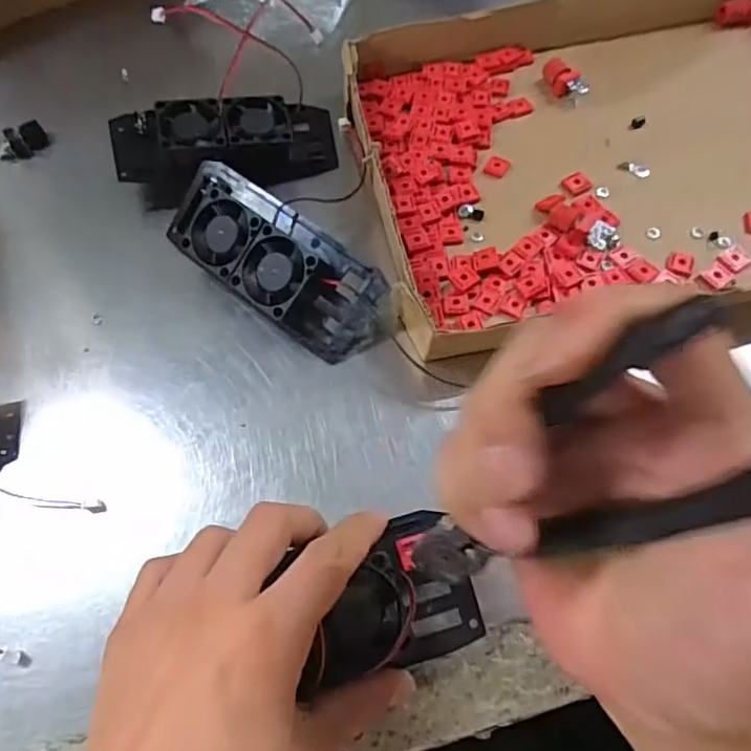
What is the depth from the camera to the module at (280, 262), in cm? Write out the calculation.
Edge pixels: (186, 193), (387, 336)
Real size across the view: about 13.7 cm
Size in pixels = sqrt((387 - 186)^2 + (336 - 193)^2) = 247 px
Focal length: about 610 px
Depth = focal length * real size / size in pixels = 610 * 13.7 / 247 = 33.8 cm
